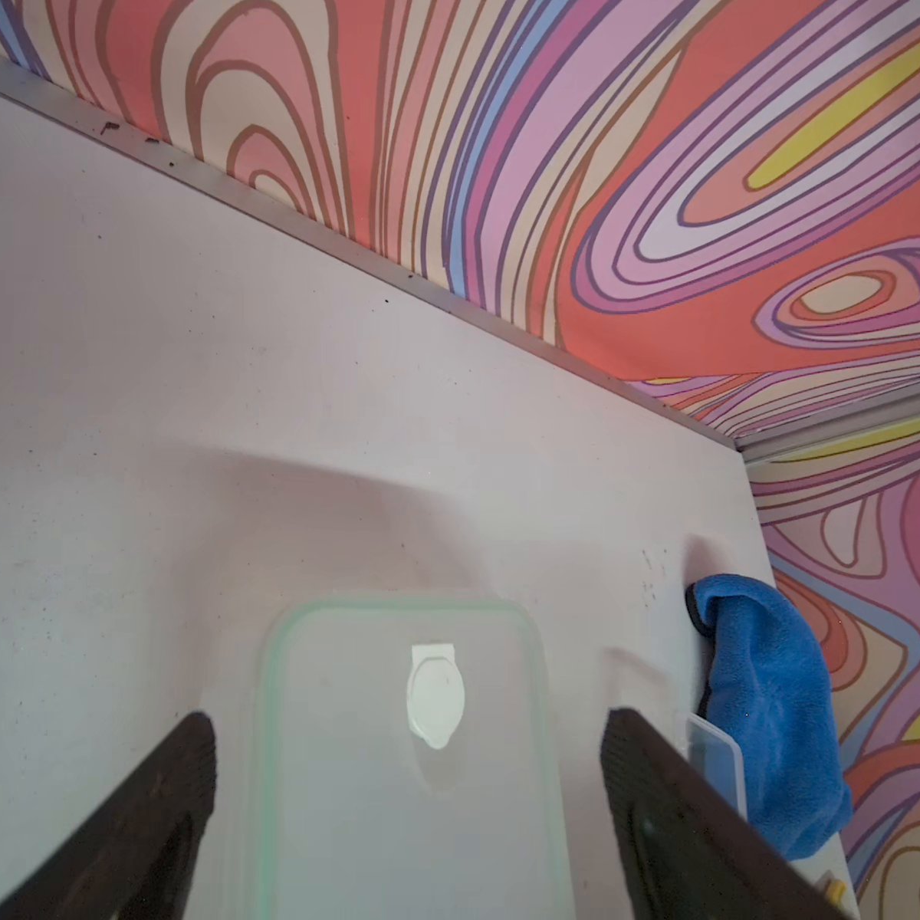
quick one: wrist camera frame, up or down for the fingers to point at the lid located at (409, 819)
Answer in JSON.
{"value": "down"}
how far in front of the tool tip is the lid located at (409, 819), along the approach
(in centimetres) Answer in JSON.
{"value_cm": 8.6}
